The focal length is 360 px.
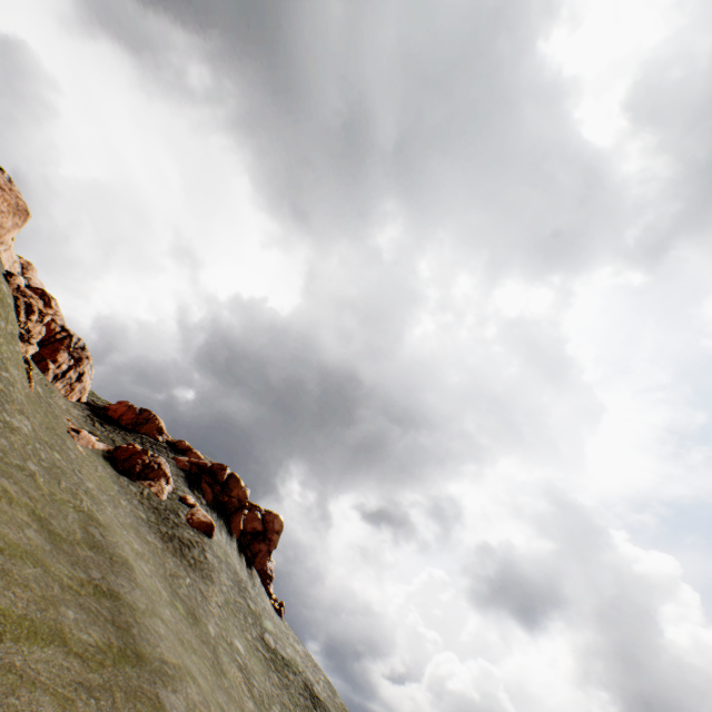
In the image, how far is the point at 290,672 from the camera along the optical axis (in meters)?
26.2

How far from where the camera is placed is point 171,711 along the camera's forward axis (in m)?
10.4

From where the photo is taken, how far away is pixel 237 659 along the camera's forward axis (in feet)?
69.4

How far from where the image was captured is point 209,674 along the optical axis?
16.0 meters

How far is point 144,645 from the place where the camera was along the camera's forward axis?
39.5 ft

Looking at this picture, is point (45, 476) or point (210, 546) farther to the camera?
point (210, 546)

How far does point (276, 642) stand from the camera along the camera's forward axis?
28047 mm

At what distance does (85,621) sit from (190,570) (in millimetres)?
16288

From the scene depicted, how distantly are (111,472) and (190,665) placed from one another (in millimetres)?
19678

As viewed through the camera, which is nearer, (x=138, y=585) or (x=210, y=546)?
(x=138, y=585)

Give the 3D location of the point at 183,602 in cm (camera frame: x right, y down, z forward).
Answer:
(-984, 1402, 2025)

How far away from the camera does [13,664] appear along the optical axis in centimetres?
772

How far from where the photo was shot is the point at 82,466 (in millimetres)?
23844

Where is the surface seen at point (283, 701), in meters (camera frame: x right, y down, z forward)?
(-4.59, 21.77, 22.44)

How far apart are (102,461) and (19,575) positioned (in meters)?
22.4

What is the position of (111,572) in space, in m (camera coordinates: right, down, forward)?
(-10.14, 8.98, 14.78)

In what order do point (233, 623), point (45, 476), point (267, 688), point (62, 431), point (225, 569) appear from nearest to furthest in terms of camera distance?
point (45, 476)
point (267, 688)
point (233, 623)
point (62, 431)
point (225, 569)

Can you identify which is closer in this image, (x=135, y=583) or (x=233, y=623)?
(x=135, y=583)

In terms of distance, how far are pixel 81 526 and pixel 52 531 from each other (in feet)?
8.01

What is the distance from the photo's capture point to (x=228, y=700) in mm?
16000

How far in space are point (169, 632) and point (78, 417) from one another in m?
28.8

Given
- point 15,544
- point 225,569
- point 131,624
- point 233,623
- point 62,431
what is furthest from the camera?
point 225,569

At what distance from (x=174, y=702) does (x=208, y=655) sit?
856cm
